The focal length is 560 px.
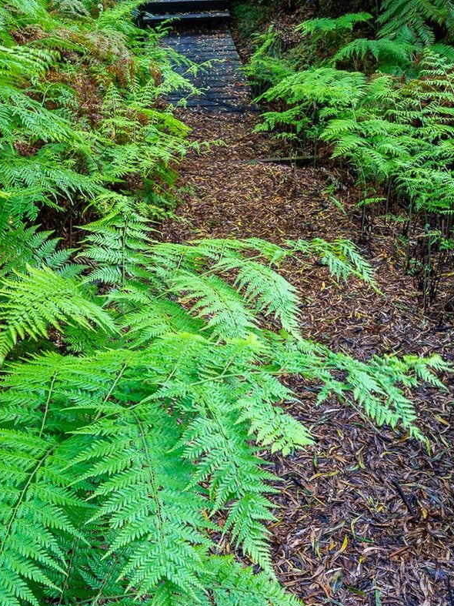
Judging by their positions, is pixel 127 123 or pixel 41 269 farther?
pixel 127 123

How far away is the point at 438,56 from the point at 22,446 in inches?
170

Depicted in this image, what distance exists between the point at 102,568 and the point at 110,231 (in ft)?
3.87

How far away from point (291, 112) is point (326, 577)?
12.2ft

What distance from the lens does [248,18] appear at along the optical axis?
841cm

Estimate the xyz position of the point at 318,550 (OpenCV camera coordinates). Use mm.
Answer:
(347, 947, 2180)

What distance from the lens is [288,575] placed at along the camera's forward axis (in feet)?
6.81

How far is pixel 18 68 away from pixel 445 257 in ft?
8.80

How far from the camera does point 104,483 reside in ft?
3.61

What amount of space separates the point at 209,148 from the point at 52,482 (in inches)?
179

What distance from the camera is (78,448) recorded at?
1232 millimetres

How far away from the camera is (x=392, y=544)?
7.25 ft

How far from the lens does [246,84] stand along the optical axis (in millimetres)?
6654

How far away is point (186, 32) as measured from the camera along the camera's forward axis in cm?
831

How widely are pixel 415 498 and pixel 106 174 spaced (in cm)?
213

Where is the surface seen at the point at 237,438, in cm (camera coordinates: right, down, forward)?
(2, 29, 120)

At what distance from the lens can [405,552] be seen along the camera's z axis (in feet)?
7.16

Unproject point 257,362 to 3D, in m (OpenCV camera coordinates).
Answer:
(0.10, 0.19, 1.83)

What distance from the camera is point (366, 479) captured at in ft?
8.01

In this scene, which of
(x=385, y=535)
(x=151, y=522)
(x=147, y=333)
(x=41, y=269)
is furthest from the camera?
(x=385, y=535)

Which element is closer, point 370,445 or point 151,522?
point 151,522

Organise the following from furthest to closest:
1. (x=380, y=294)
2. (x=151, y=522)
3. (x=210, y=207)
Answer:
(x=210, y=207) → (x=380, y=294) → (x=151, y=522)

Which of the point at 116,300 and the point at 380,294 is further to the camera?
the point at 380,294
